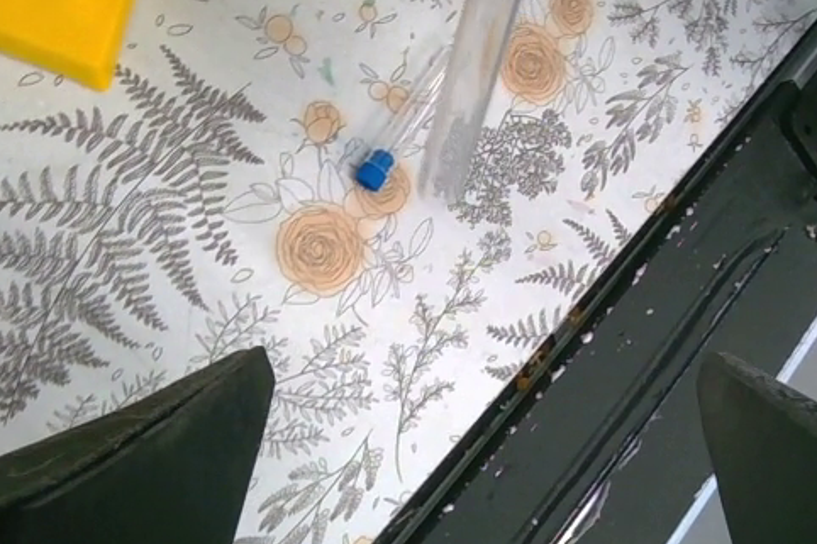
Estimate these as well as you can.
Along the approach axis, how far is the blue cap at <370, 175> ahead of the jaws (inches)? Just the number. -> 6.4
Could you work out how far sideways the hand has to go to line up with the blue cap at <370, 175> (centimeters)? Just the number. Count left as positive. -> 5.2
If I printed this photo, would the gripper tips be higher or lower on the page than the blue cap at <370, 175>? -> lower
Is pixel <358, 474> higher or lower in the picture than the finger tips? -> lower
